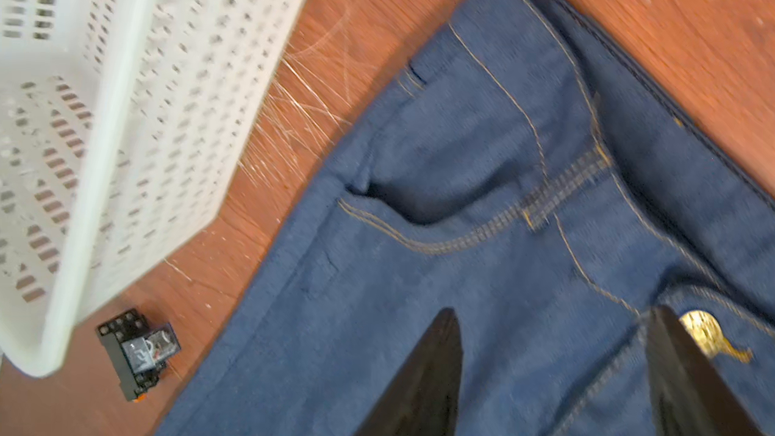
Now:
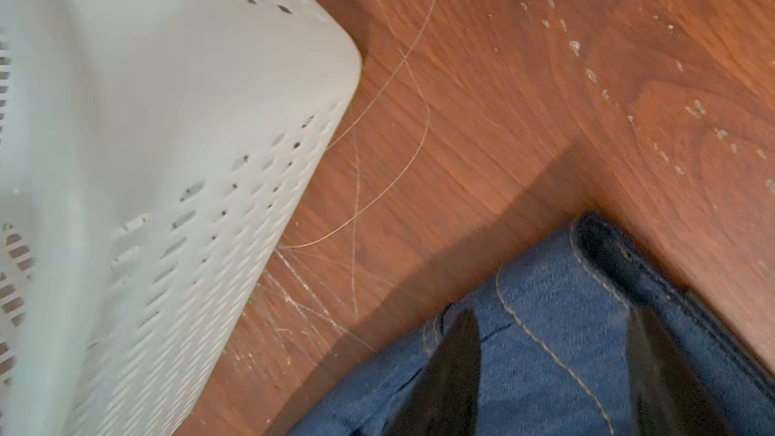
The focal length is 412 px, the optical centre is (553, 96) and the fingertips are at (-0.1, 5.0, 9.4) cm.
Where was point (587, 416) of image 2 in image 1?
[520, 131]
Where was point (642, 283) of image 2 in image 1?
[552, 9]
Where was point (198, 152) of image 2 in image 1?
out of view
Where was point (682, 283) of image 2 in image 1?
[582, 12]
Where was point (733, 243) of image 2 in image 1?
out of view
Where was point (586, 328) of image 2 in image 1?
[512, 42]
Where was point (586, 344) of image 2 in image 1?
[515, 59]
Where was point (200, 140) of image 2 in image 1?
out of view
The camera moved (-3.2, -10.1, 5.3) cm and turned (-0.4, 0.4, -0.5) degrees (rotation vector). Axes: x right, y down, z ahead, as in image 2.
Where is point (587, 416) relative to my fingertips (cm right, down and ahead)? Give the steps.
Match in image 1: (520, 131)
Lens distortion: small
With the camera's turn undone = (520, 131) rotated by (0.4, -0.4, 0.5) degrees = (517, 128)
Shift in y = 128 - 416 = -288 px
Pixels from centre = 128 - 96 = 32 px
Depth = (focal length * move down - pixels from centre * move ahead) / shift = (412 * (-10.1) - 32 * 5.3) / (-288) = (-4161.2 - 169.6) / (-288) = -4330.8 / (-288) = 15.0 cm
Right of the camera ~ 1.3 cm
Down from the camera ~ 10.9 cm
Offset = (right, down, depth) - fingertips = (1.3, 10.9, 15.0) - (-0.1, 5.0, 9.4) = (1.4, 5.9, 5.6) cm
Between the fingers? no
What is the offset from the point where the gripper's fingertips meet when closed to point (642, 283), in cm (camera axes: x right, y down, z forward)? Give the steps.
Match in image 1: (552, 9)
Lens distortion: small
With the camera's turn undone = (552, 9) rotated by (0.4, -0.4, 0.5) degrees = (550, 6)
Shift in y = 6 - 283 = -277 px
Pixels from centre = 6 - 96 = -90 px
Depth = (focal length * move down - pixels from centre * move ahead) / shift = (412 * (-10.1) - (-90) * 5.3) / (-277) = (-4161.2 - (-477)) / (-277) = -3684.2 / (-277) = 13.3 cm
Right of the camera ~ 2.9 cm
Down from the camera ~ 5.7 cm
Offset = (right, down, depth) - fingertips = (2.9, 5.7, 13.3) - (-0.1, 5.0, 9.4) = (3.0, 0.7, 3.9) cm
Between the fingers? no
